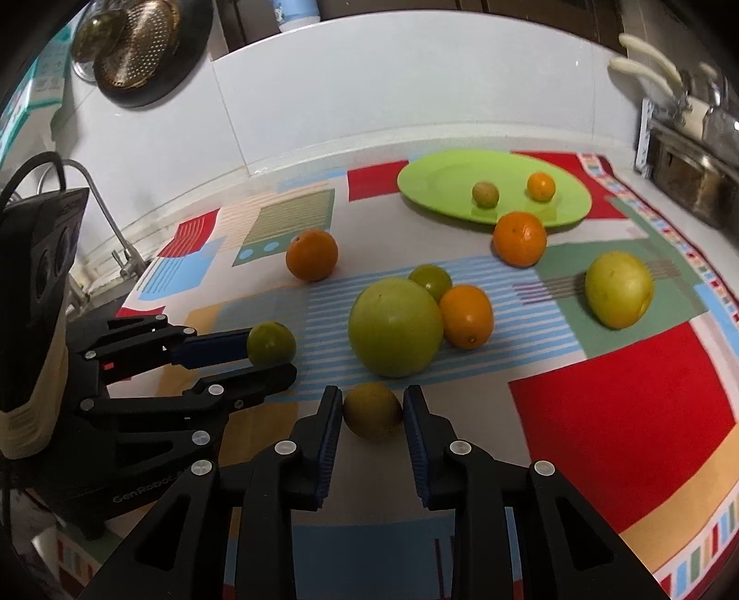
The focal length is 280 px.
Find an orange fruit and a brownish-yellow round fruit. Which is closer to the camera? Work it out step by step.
Orange fruit: at (465, 307), depth ≈ 13.9 cm
Brownish-yellow round fruit: at (373, 413), depth ≈ 11.2 cm
Compare the depths: 11.2 < 13.9
Closer to the camera: brownish-yellow round fruit
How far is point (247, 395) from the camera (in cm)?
11.7
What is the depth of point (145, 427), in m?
0.076
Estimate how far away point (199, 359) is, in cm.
13.5
